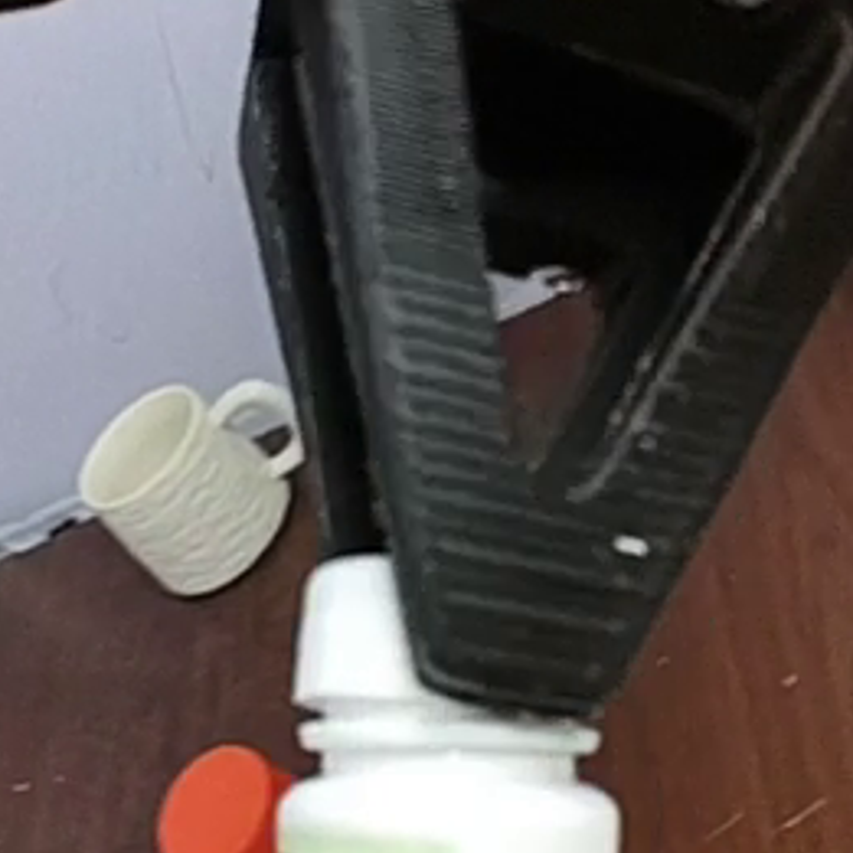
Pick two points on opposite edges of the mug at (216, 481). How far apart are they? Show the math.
Physical size: about 11.9 cm
Edges: (137, 402), (274, 539)
Size in the image = sqrt((274 - 137)^2 + (539 - 402)^2) = 194 px
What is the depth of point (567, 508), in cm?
7.9
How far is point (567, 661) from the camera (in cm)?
7.8
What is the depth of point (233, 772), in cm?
38.3
